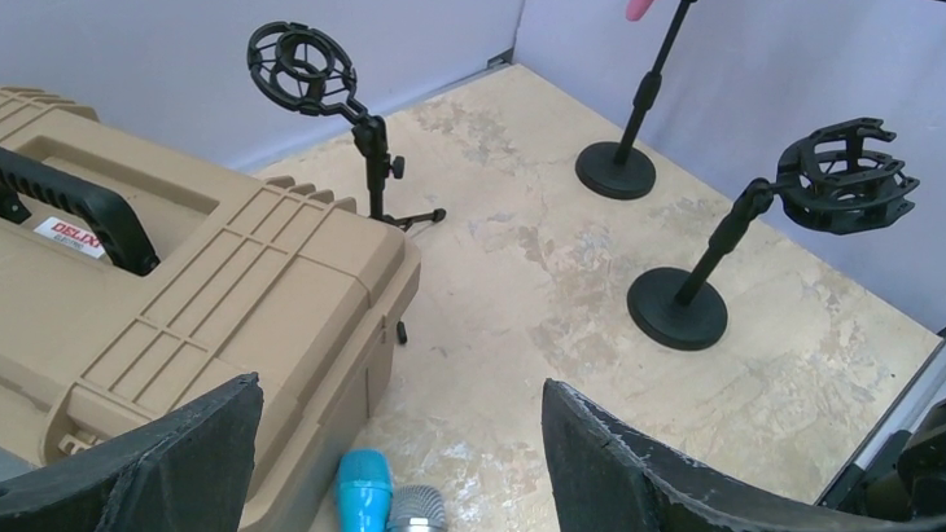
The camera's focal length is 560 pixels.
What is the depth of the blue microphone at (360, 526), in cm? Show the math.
Real size ≈ 3.3 cm
Edge pixels: (341, 526), (384, 526)
Apparent size = 384 − 341 = 43 px
Distance = focal length × real size ÷ apparent size = 560 × 3.3 ÷ 43 = 43.0 cm
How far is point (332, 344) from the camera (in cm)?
33.7
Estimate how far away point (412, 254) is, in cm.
41.0
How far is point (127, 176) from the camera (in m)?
0.413
